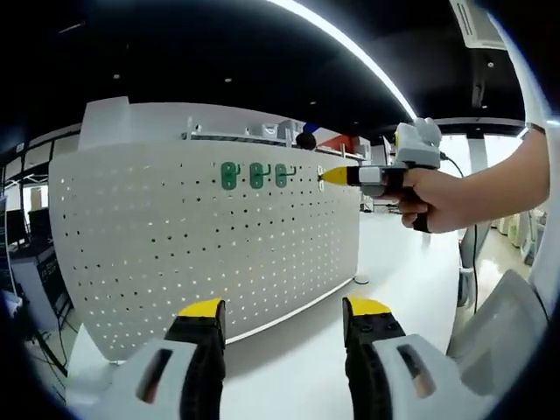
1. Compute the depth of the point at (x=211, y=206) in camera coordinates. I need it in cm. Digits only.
26.7
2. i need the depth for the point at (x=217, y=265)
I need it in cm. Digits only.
27.9
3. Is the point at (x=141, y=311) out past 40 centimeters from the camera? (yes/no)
no
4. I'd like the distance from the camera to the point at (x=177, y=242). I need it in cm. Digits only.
23.8
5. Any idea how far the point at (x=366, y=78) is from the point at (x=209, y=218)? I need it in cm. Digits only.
339.9
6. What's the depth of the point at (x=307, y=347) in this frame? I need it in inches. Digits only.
11.1
